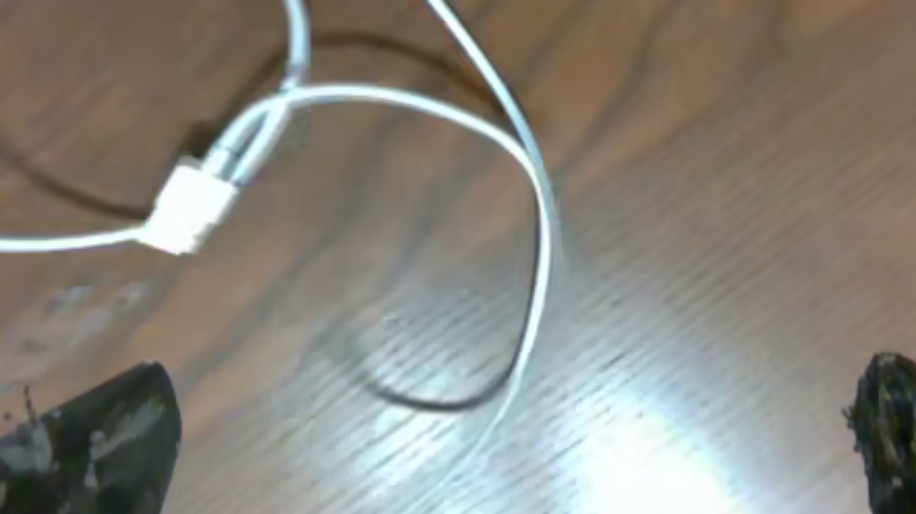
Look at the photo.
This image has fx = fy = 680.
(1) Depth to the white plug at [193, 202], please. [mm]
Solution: 176
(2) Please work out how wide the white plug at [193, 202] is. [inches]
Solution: 0.6
